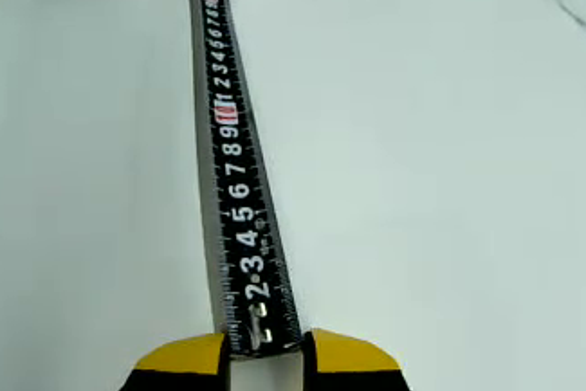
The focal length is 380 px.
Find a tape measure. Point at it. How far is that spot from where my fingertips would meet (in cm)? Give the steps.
Where the fingertips would meet: at (280, 316), depth: about 12.5 cm
Tape measure: at (240, 229), depth: about 14.2 cm
Forward = object depth - fingertip depth = 14.2 - 12.5 = 1.7 cm
Right of the fingertips: about -1.5 cm
Down from the fingertips: about -2.8 cm
Straight-line distance = sqrt(forward^2 + right^2 + down^2) = sqrt(1.7^2 + (-1.5)^2 + (-2.8)^2) = 3.6 cm
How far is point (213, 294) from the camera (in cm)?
13.4
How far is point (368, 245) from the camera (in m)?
0.151
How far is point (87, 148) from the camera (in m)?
0.167
